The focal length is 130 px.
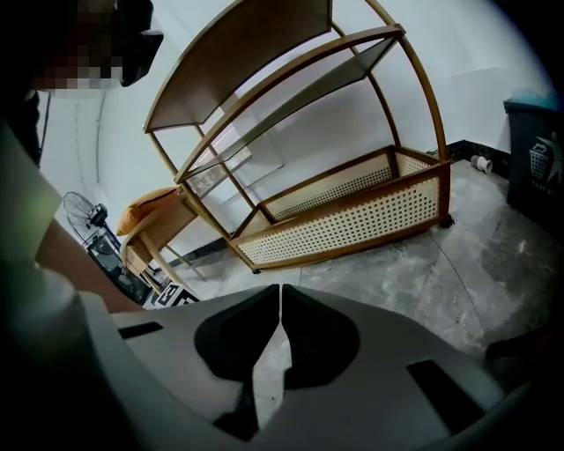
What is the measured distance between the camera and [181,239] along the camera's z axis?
1.114 metres

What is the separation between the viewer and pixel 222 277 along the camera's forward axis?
681 millimetres

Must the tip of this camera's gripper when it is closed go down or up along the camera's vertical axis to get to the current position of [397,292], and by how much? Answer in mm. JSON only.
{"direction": "down", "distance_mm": 102}

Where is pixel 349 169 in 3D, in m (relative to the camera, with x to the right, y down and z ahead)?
(0.264, -0.208, 0.477)

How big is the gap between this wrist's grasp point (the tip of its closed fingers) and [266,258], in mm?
351

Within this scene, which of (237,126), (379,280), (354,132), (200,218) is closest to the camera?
(379,280)

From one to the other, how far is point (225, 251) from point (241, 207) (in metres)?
0.438

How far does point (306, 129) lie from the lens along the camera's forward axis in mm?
462

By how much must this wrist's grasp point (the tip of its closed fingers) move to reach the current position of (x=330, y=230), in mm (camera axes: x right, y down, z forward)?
(124, -33, 207)

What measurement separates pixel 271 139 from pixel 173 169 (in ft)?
1.284

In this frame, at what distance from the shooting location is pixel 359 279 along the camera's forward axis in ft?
0.981

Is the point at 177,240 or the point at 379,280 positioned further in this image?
the point at 177,240

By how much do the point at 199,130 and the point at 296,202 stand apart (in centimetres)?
56.9

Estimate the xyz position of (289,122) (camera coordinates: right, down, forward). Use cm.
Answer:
(2.7, -39.6, 46.1)

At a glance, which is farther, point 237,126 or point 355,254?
point 237,126

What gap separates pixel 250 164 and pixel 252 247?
37.8cm

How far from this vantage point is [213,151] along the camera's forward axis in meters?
0.529

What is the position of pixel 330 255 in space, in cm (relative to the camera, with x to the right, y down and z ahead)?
(13.5, 9.5, 36.3)

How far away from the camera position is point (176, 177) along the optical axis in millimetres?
329

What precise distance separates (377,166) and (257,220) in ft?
1.870

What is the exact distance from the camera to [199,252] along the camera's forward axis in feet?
3.776

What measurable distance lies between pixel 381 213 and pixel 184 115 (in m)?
0.688

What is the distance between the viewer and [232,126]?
0.500 meters

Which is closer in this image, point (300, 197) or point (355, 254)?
point (355, 254)

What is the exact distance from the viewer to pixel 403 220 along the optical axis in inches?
9.74

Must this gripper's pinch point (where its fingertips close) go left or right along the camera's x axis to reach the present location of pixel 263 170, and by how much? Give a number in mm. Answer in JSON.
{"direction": "left", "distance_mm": 78}

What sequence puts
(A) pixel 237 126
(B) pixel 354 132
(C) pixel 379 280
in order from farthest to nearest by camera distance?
(A) pixel 237 126 > (B) pixel 354 132 > (C) pixel 379 280
